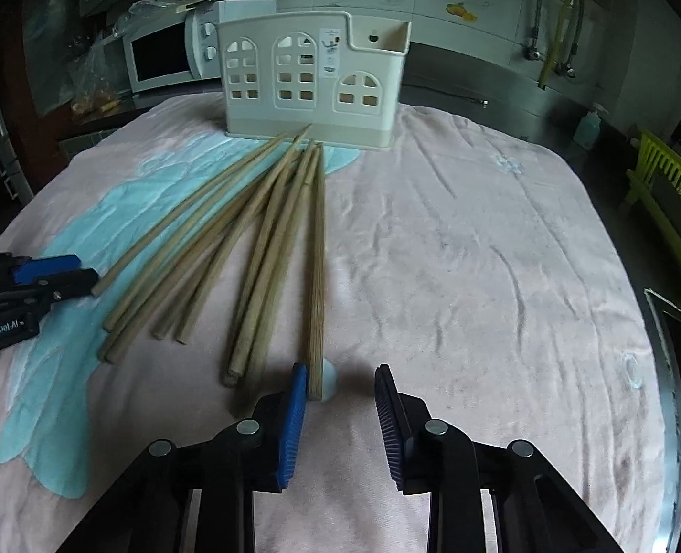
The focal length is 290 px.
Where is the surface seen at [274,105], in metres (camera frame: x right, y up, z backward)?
(-0.067, 0.178, -0.264)

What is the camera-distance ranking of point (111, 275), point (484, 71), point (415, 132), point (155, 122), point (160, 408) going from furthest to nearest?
point (484, 71)
point (155, 122)
point (415, 132)
point (111, 275)
point (160, 408)

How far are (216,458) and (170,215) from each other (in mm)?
197

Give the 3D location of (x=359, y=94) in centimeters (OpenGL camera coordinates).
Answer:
(1.8, 17.3, -24.1)

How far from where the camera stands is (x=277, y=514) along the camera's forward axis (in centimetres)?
8.7

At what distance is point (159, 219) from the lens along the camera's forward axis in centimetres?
19.8

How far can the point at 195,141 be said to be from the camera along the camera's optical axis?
29.9cm

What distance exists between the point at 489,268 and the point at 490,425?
4.10 inches

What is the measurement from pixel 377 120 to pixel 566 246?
0.21 m

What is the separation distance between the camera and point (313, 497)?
0.09 meters

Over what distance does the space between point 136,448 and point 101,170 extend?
0.35 m

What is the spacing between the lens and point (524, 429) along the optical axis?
111 millimetres

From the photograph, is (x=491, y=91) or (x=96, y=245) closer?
(x=96, y=245)

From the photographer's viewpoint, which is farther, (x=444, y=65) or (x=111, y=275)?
(x=444, y=65)

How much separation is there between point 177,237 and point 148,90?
95.3 cm

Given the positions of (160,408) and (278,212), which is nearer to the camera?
(160,408)

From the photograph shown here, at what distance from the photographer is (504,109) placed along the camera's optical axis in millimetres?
648

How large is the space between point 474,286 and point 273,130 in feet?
0.83

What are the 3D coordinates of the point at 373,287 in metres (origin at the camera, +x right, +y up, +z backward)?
(0.018, -0.006, -0.163)

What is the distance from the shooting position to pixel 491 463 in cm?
5.9

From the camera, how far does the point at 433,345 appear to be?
141 mm

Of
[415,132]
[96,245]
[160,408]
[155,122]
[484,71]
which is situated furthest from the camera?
[484,71]

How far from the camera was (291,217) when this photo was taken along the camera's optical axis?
192 millimetres
